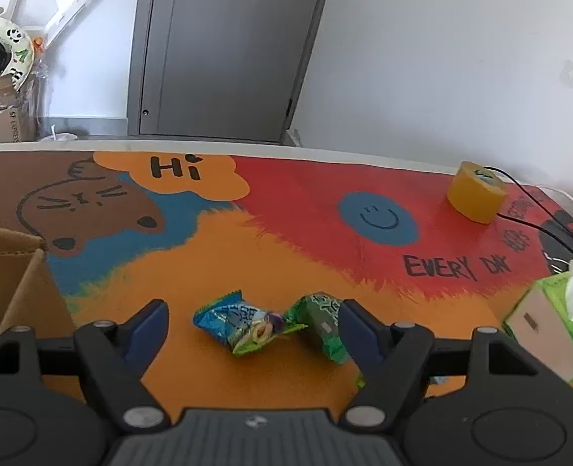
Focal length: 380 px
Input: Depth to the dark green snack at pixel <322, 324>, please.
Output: 0.226 metres.
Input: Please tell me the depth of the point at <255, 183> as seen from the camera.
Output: 0.385 metres.
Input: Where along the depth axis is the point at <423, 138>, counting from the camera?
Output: 1.076 metres.
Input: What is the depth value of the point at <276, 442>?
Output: 0.055 metres.
